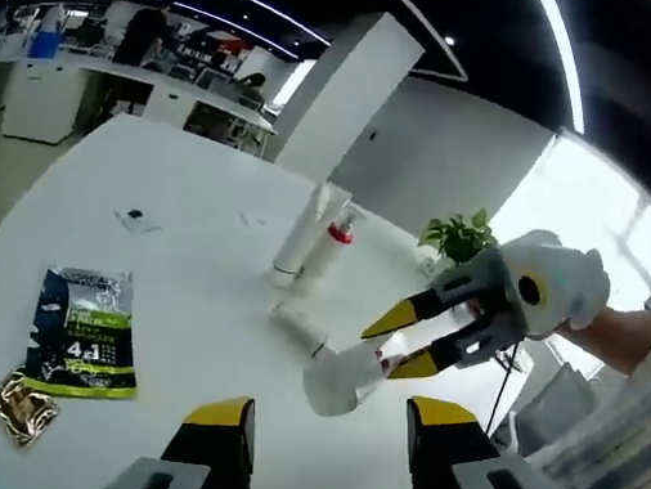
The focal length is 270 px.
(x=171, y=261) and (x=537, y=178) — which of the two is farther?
(x=537, y=178)

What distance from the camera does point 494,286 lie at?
0.192 m

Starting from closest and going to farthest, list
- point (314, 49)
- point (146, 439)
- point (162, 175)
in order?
point (146, 439), point (162, 175), point (314, 49)

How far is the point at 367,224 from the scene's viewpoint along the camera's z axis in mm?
1189

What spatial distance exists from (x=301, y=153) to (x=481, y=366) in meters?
2.564

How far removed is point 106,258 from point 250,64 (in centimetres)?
620.0

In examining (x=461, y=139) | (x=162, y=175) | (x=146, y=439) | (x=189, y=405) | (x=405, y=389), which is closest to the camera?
(x=146, y=439)

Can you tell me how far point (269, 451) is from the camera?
0.199 meters

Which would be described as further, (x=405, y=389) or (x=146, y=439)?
(x=405, y=389)

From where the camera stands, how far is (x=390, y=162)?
3.233 meters

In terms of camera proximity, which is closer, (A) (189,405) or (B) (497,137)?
(A) (189,405)

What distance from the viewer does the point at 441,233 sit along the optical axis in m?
1.100

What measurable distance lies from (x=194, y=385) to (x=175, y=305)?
105 mm

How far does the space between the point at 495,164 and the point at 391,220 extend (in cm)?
136.4

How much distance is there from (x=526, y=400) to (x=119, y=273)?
8.496ft

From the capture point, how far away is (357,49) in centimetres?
217.1

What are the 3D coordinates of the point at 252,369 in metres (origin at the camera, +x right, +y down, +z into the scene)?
(-0.082, 0.139, 0.274)

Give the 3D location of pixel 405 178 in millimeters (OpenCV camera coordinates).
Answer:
(934, -791, 3039)

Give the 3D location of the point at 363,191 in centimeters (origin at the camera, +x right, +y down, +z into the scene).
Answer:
(48.6, -69.4, 345.4)

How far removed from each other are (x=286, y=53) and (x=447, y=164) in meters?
4.355

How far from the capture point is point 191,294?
310 mm

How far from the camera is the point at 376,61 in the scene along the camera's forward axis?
2.308 meters

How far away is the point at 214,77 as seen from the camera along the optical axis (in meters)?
2.633
